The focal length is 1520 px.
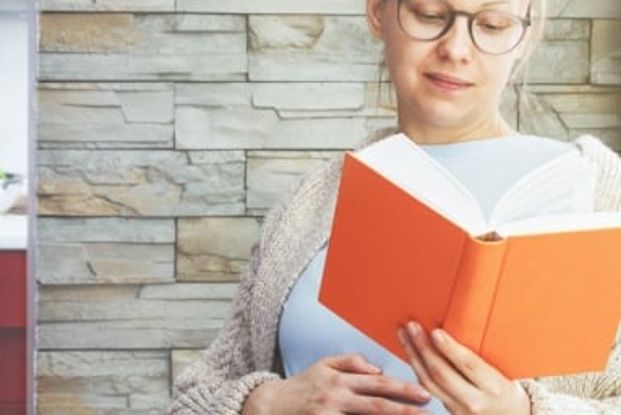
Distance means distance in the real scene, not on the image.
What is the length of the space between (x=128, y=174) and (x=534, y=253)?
4.32 feet

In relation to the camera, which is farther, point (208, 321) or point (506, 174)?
point (208, 321)

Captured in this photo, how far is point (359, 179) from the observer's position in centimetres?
115

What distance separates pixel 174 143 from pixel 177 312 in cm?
26

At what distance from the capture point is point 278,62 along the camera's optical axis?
2.31 meters

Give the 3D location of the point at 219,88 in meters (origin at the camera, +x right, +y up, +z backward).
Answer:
(-0.14, 0.18, -2.31)

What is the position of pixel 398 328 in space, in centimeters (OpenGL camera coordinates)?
(7, -9, -117)

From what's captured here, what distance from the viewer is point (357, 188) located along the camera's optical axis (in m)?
1.16

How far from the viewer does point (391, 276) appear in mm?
1150

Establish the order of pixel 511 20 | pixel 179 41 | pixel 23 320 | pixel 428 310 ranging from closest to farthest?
pixel 428 310, pixel 511 20, pixel 179 41, pixel 23 320

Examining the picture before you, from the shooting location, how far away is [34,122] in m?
2.31

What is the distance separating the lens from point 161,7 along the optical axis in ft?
7.52

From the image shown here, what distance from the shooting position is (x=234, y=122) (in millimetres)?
2313

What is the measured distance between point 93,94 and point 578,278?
1.32 meters

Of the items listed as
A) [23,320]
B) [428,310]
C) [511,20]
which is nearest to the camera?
[428,310]

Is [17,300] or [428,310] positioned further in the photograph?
[17,300]

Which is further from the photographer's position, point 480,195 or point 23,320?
point 23,320

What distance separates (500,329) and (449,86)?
320mm

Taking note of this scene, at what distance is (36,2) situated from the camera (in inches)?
89.7

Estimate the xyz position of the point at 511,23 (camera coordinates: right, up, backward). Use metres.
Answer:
(0.18, 0.16, -1.36)

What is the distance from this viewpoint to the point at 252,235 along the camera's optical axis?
2333mm

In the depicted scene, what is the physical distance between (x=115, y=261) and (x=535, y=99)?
692 mm

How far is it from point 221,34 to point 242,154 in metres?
0.18
